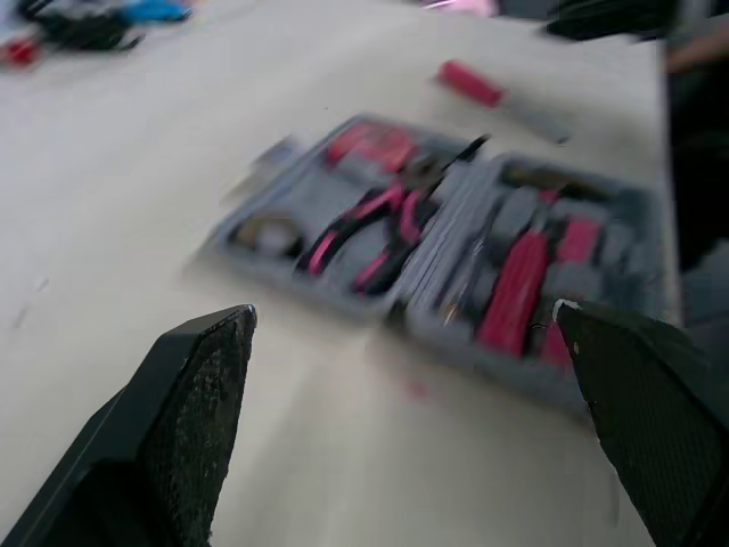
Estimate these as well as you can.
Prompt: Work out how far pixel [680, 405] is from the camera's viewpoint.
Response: Roughly 6.3 cm from the viewpoint.

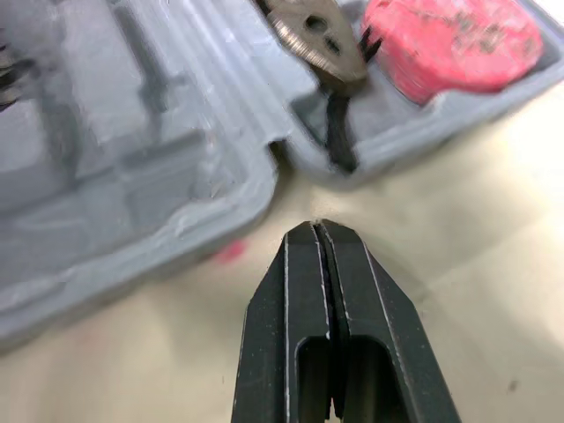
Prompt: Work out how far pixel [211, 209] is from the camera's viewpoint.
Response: Roughly 8.9 cm from the viewpoint.

